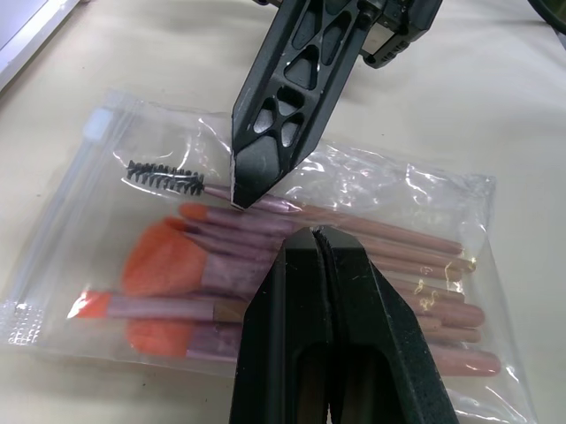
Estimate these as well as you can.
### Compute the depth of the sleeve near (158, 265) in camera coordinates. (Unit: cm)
About 9.9 centimeters.

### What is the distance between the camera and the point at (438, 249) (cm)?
Around 12.3 centimeters.

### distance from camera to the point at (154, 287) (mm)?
Approximately 96 millimeters.

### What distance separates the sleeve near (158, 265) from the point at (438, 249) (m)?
0.095 meters

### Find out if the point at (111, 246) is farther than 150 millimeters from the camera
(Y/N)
N.

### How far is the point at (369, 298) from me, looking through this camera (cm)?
I'd say 6.5 centimeters.

